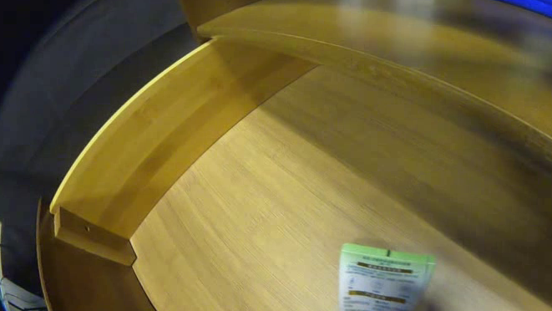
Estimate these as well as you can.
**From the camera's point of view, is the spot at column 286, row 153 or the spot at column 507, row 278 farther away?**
the spot at column 286, row 153

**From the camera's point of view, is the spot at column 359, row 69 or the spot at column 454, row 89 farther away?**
the spot at column 359, row 69

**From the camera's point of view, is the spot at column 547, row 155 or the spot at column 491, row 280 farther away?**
the spot at column 491, row 280

